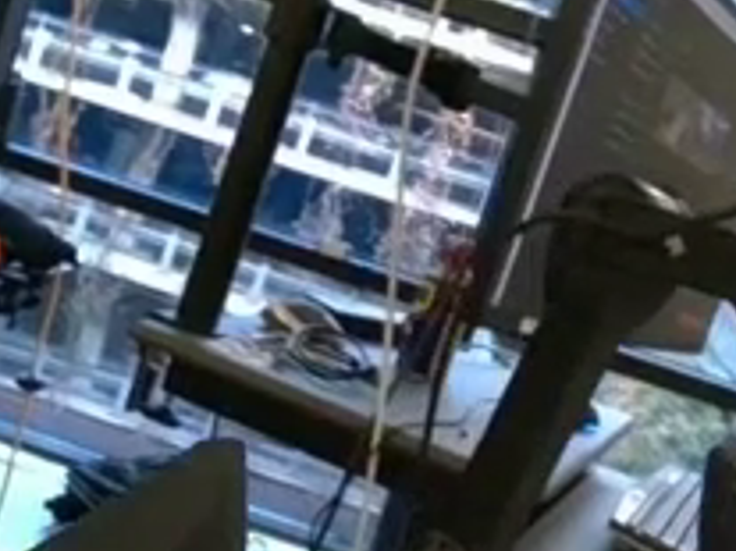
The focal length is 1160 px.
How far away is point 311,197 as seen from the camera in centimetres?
341.1

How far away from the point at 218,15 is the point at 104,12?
0.35 meters

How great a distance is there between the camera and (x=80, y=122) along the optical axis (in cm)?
357.3

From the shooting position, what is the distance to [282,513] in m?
3.33

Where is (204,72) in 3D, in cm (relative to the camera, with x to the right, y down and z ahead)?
(-50.2, -62.0, 353.7)

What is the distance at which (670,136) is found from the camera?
1.15 m

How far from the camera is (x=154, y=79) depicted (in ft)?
11.65

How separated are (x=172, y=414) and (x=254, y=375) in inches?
5.54

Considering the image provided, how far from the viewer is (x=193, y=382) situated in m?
1.20

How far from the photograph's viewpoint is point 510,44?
136.33 inches

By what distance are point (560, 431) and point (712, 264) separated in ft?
0.45

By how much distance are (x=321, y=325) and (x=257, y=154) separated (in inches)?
10.41

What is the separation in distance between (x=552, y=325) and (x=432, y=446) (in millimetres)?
460

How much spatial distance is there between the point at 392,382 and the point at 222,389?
7.51 inches

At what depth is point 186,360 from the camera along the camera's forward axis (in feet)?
3.94

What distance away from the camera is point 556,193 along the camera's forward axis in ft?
3.29

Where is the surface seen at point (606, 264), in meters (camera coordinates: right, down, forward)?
(0.133, -0.006, 0.645)

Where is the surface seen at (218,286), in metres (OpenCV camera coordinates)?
(-0.164, 0.012, 1.261)
